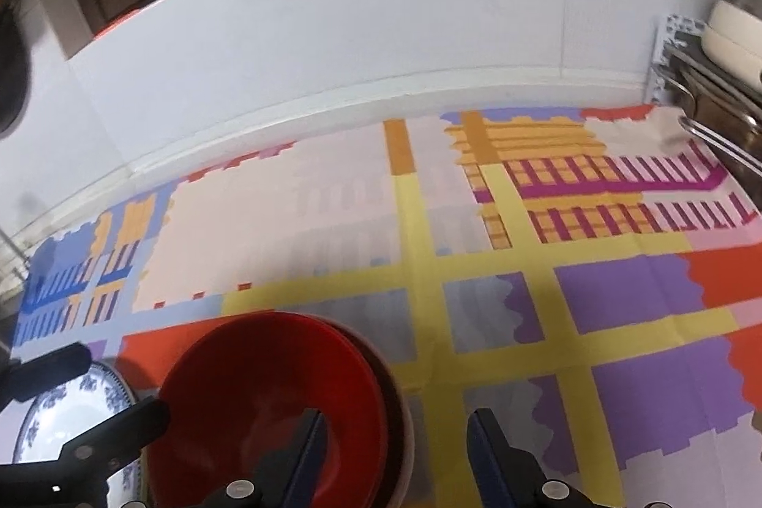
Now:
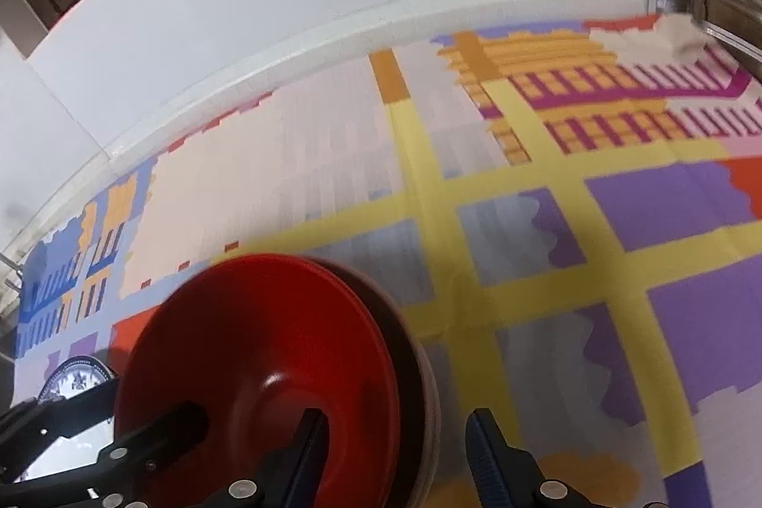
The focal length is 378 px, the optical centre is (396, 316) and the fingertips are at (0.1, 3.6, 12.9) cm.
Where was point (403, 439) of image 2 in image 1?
[389, 462]
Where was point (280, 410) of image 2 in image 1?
[276, 432]
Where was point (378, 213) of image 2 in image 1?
[377, 279]
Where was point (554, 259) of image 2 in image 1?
[518, 336]
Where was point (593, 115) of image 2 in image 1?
[573, 206]
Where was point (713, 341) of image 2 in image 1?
[646, 412]
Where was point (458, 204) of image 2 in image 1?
[445, 281]
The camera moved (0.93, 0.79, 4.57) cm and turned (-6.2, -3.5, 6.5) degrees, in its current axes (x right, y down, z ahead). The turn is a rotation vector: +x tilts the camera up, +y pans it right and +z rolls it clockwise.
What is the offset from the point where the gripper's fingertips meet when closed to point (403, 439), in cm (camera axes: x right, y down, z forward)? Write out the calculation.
Same point in image 1: (389, 462)
Lens distortion: small
Corrected for the turn = (389, 462) rotated by (6.2, 3.5, -6.5) degrees = (426, 416)
Disparity in x = 426 - 403 = 23 px
Pixels from centre = 426 - 396 = 30 px
Depth = (focal length × move right - pixels from centre × move ahead) / disparity = (378 × 0.93 - 30 × 4.57) / 23 = (351.54 - 137.1) / 23 = 214.44 / 23 = 9.3 cm
Right of the camera ≈ 0.2 cm
Down from the camera ≈ 3.2 cm
From the fingertips = (right, down, depth) - fingertips = (0.2, 3.2, 9.3) - (0.1, 3.6, 12.9) = (0.1, -0.4, -3.6) cm
If I closed now, would that point be between the fingertips? maybe
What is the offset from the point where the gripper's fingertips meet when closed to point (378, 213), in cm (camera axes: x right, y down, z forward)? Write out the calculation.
Same point in image 1: (377, 279)
Lens distortion: too large to triangulate
Depth by eye ≈ 23.6 cm
Right of the camera ≈ -1.2 cm
Down from the camera ≈ -6.6 cm
From the fingertips = (right, down, depth) - fingertips = (-1.2, -6.6, 23.6) - (0.1, 3.6, 12.9) = (-1.3, -10.2, 10.7) cm
If I closed now, would that point be between the fingertips? no
